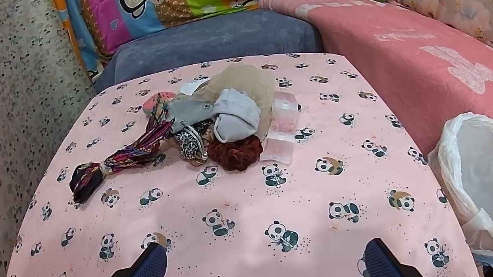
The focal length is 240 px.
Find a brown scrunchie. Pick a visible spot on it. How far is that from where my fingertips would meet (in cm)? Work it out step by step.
Where the fingertips would meet: at (263, 234), depth ~ 13.1 cm
Brown scrunchie: at (239, 155), depth ~ 30.4 cm
Ahead = object depth - fingertip depth = 30.4 - 13.1 = 17.3 cm
Right of the fingertips ~ -3.0 cm
Down from the fingertips ~ -5.4 cm
Straight-line distance = sqrt(ahead**2 + right**2 + down**2) = sqrt(17.3**2 + (-3.0)**2 + (-5.4)**2) = 18.4 cm
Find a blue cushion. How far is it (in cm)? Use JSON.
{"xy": [259, 31], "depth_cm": 74.2}
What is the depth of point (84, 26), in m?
0.631
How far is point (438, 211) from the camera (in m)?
0.243
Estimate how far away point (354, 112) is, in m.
0.379
